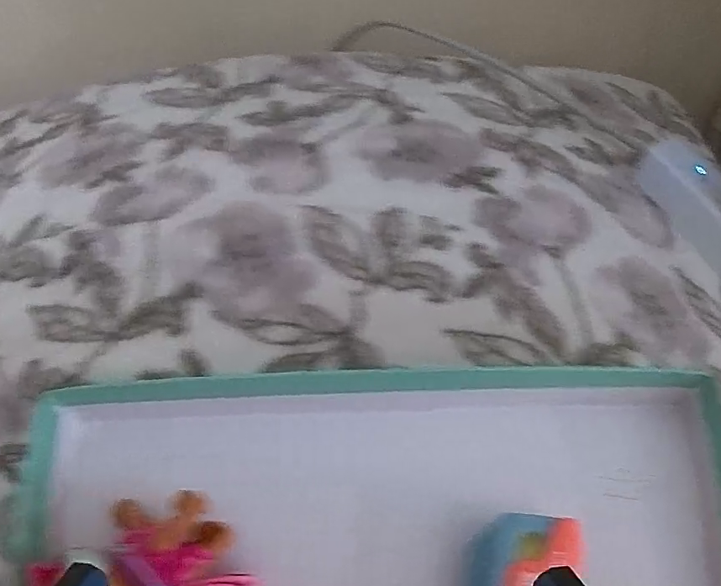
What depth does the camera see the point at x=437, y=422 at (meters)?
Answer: Approximately 0.206 meters.
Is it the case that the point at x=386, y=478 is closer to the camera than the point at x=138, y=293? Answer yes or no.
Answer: Yes.
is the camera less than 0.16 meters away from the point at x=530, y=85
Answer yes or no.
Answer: No.
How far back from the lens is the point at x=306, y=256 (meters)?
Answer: The camera is 0.257 meters from the point at x=306, y=256.
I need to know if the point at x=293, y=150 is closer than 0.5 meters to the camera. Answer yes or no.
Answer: Yes.
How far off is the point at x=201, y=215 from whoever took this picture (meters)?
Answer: About 0.269 meters from the camera.
